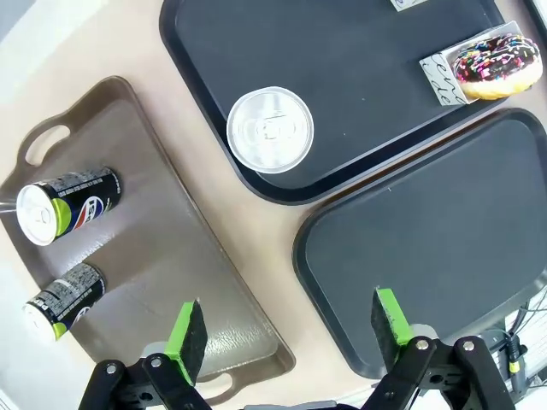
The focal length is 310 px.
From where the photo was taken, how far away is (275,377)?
37.9 centimetres

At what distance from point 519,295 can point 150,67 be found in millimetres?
541

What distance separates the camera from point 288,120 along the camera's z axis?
0.170m

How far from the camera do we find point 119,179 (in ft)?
1.014

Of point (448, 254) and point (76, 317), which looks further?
point (448, 254)

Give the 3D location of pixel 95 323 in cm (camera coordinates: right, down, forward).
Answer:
(-25.2, 16.2, 36.9)

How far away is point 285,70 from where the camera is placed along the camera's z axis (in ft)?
0.890

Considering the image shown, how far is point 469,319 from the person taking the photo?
1.107 ft

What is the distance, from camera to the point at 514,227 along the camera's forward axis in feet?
0.984

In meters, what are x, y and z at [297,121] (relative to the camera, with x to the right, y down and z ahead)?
(0.013, -0.049, 0.169)

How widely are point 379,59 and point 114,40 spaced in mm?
276

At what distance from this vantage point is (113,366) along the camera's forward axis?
0.099 metres

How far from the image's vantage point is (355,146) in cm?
28.7

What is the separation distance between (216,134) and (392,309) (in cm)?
23.0

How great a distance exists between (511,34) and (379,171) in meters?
0.195

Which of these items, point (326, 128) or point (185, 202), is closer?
point (326, 128)

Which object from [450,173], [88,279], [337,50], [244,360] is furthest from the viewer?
[244,360]

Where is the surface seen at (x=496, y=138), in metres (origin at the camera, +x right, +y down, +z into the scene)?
(0.245, -0.078, 0.273)

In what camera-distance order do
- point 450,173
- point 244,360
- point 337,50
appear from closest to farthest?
point 337,50 < point 450,173 < point 244,360

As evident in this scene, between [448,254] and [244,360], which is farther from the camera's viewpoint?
[244,360]

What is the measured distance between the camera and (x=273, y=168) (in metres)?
0.181

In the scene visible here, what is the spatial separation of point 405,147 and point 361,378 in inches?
12.14

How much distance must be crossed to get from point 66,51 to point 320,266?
38.7 centimetres
